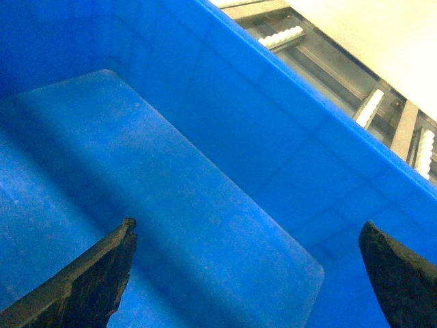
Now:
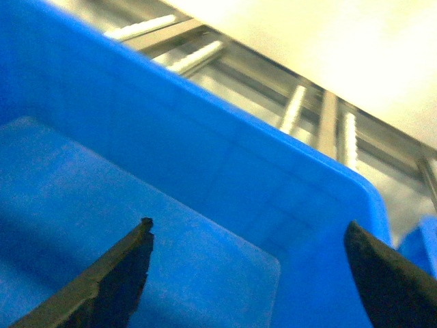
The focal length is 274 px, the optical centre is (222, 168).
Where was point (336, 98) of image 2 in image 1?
[417, 110]
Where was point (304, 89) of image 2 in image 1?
[382, 94]
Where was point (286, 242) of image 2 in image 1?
[338, 251]
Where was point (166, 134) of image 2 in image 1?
[241, 112]
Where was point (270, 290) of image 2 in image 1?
[308, 296]
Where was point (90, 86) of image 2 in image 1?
[176, 48]
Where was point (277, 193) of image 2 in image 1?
[345, 198]
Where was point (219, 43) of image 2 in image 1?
[301, 29]
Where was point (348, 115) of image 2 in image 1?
[427, 132]
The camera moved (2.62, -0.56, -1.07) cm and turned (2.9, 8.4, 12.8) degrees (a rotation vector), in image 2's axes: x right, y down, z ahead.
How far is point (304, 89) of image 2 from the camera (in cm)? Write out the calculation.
Same point in image 1: (382, 94)
Lens distortion: small
Without the rotation = (382, 94) rotated by (-2.9, -8.4, -12.8) degrees = (314, 86)
Parallax in x = 314 - 304 = 10 px
Pixels from centre = 314 - 222 = 92 px
Depth = (focal length * move right - pixels from centre * move ahead) / parallax = (274 * 2.62 - 92 * (-1.07)) / 10 = (717.88 - (-98.44)) / 10 = 816.32 / 10 = 81.6 cm
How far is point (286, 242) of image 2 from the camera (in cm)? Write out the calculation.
Same point in image 1: (338, 251)
Lens distortion: small
Without the rotation = (338, 251) rotated by (-2.9, -8.4, -12.8) degrees = (311, 239)
Parallax in x = 311 - 286 = 25 px
Pixels from centre = 311 - 222 = 89 px
Depth = (focal length * move right - pixels from centre * move ahead) / parallax = (274 * 2.62 - 89 * (-1.07)) / 25 = (717.88 - (-95.23)) / 25 = 813.11 / 25 = 32.5 cm
